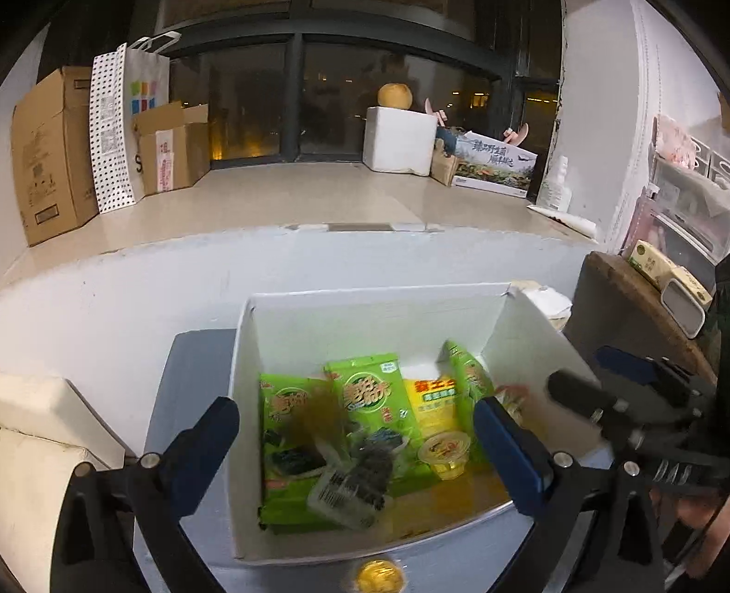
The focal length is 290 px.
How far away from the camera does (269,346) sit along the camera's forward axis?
0.867 ft

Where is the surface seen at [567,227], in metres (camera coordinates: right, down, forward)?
(0.529, -0.191, 0.593)

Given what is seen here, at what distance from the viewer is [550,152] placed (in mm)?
645

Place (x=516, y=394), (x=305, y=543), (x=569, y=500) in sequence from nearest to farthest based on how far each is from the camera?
(x=569, y=500)
(x=305, y=543)
(x=516, y=394)

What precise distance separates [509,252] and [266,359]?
0.428 metres

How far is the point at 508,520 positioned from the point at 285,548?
203 mm

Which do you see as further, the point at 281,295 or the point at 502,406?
the point at 281,295

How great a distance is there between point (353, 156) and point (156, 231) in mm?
649

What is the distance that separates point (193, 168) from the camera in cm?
54.3

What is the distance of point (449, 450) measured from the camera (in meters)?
0.217

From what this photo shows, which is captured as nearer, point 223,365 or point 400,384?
point 400,384

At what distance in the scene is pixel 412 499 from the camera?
0.196 metres

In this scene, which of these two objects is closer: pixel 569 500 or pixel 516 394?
pixel 569 500

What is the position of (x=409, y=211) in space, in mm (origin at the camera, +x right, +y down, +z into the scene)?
(72, -136, 441)

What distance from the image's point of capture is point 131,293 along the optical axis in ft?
1.031

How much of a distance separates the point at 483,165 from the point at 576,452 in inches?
27.77

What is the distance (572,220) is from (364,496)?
29.85 inches

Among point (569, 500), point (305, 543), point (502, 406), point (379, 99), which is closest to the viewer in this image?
point (569, 500)

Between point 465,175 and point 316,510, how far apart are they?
762mm

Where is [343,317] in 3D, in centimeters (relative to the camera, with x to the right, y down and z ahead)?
(-2.0, 1.9, 26.5)

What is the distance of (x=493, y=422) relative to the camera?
3.43 inches

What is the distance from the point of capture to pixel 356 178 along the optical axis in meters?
0.609

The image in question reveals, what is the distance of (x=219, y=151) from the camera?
69.9 centimetres
